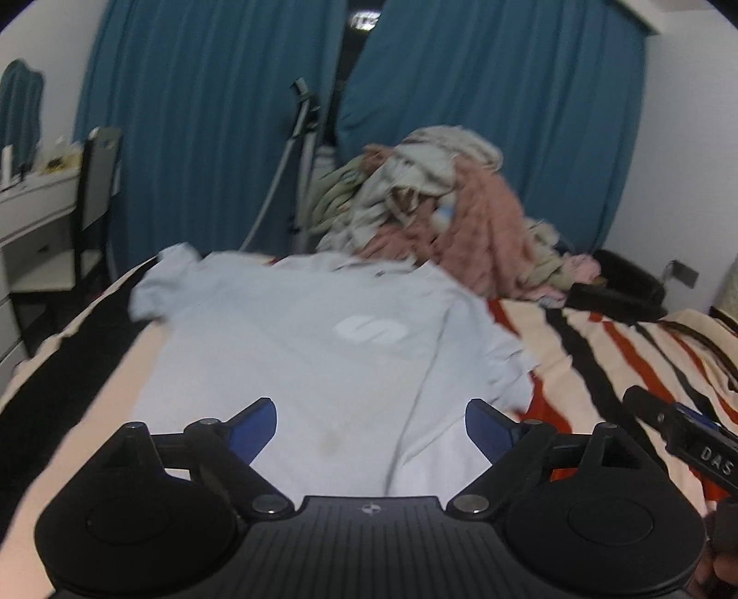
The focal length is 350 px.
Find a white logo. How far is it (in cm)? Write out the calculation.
Location: (360, 327)
Edge pixels: (334, 327), (407, 332)
Apparent size = sqrt((407 - 334)^2 + (332 - 327)^2) = 73 px
Actual size: about 11.1 cm
Distance from the camera = focal length * actual size / apparent size = 350 * 11.1 / 73 = 53.2 cm
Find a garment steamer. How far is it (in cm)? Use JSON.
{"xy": [308, 111], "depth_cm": 124.1}
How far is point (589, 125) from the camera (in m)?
1.370
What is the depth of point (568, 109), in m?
1.347
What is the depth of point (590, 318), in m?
0.770
